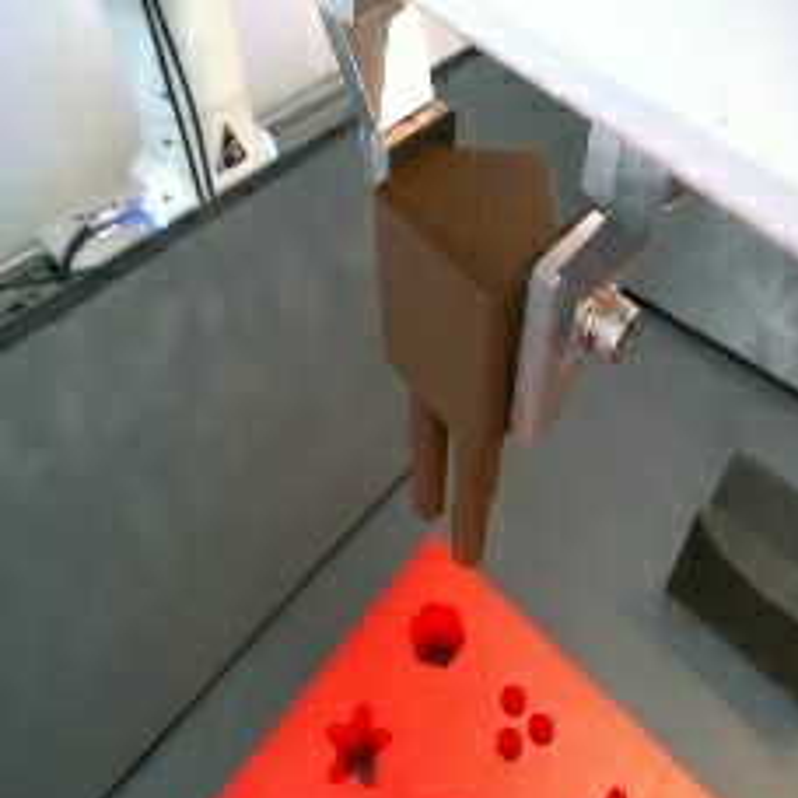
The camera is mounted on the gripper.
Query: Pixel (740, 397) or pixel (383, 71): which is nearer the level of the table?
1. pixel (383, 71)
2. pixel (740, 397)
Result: 2.
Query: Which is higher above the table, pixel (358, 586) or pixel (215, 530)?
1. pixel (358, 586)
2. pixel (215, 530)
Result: 2.
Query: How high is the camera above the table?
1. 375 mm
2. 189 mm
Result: 1.
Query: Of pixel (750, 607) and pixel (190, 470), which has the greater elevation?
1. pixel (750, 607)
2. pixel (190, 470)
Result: 2.
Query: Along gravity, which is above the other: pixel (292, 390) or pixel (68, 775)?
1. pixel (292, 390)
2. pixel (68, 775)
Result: 1.
